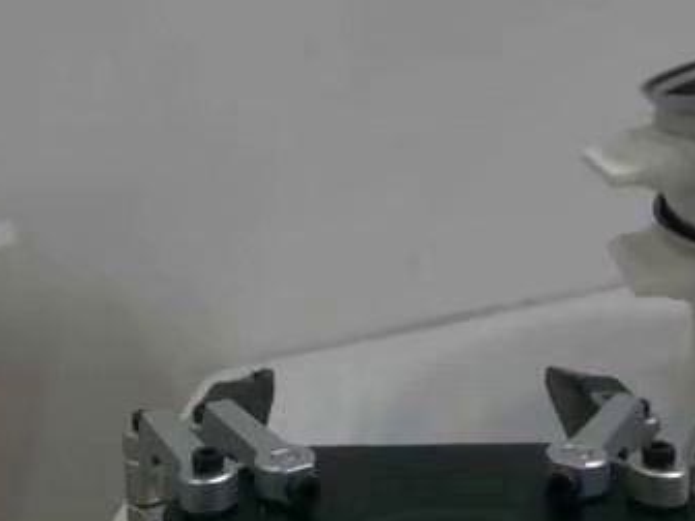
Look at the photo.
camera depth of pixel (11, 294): 75 cm
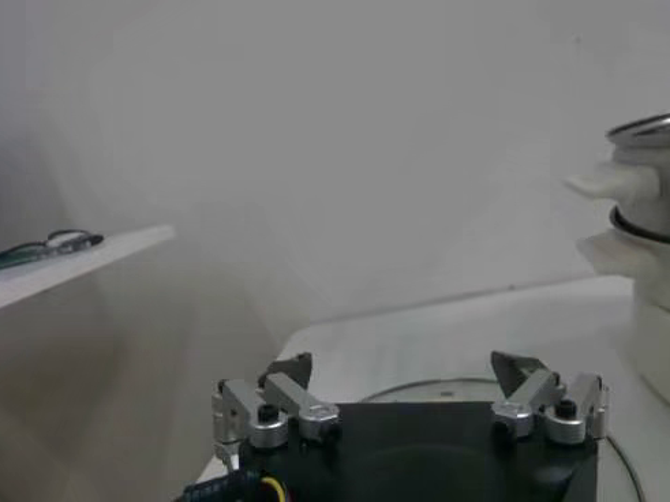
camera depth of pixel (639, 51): 54 cm
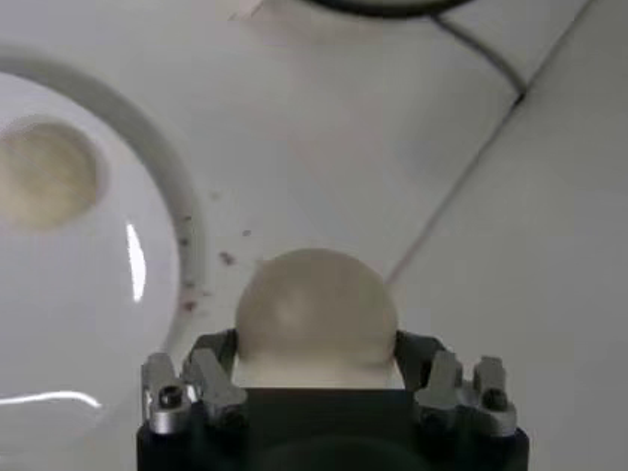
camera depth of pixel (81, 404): 47 cm
